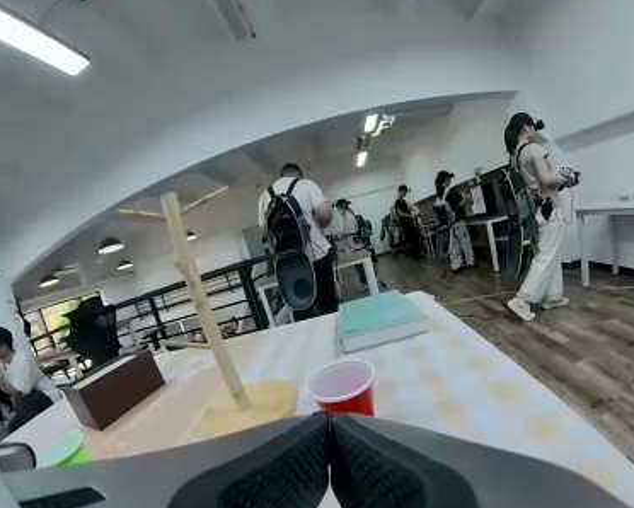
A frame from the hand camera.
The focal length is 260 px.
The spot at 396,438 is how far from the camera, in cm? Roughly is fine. 7
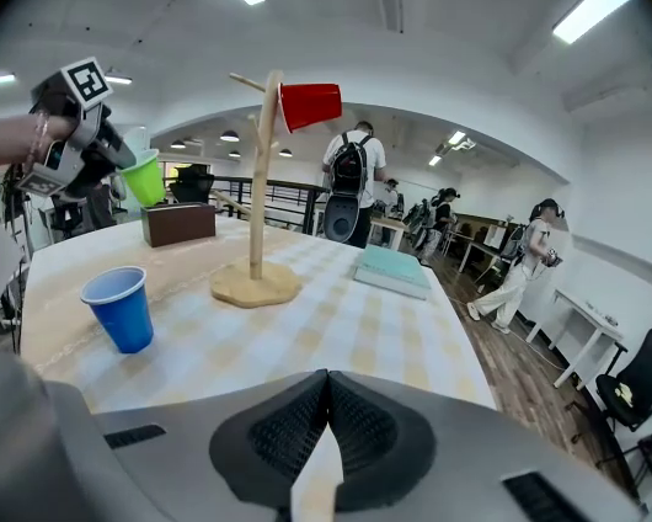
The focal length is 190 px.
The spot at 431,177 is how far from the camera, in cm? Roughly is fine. 446
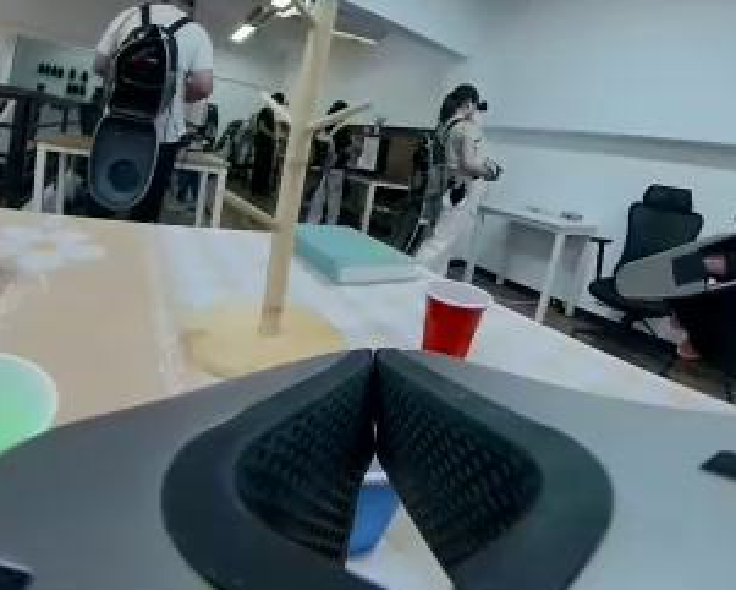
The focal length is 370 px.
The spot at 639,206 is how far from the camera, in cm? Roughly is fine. 256
